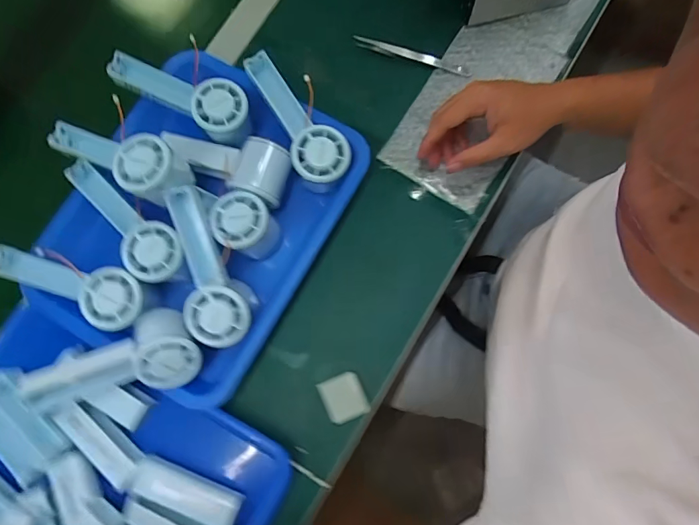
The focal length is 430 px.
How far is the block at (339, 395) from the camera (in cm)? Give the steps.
Edges: (334, 376), (353, 419)
Real size across the line of sight ≈ 4.8 cm
Apparent size = √((353 − 334)² + (419 − 376)²) = 47 px
Distance from the camera = focal length × real size ÷ apparent size = 430 × 4.8 ÷ 47 = 43.9 cm
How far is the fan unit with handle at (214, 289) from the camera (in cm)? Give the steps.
Edges: (197, 187), (222, 348)
Real size across the line of sight ≈ 15.8 cm
Apparent size = √((222 − 197)² + (348 − 187)²) = 163 px
Distance from the camera = focal length × real size ÷ apparent size = 430 × 15.8 ÷ 163 = 41.7 cm
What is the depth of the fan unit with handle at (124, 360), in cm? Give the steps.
Edges: (23, 399), (182, 320)
Real size across the line of sight ≈ 17.0 cm
Apparent size = √((182 − 23)² + (399 − 320)²) = 178 px
Distance from the camera = focal length × real size ÷ apparent size = 430 × 17.0 ÷ 178 = 41.1 cm
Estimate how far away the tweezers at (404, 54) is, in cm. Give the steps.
Edges: (353, 39), (469, 72)
Real size across the line of sight ≈ 14.1 cm
Apparent size = √((469 − 353)² + (72 − 39)²) = 121 px
Distance from the camera = focal length × real size ÷ apparent size = 430 × 14.1 ÷ 121 = 50.1 cm
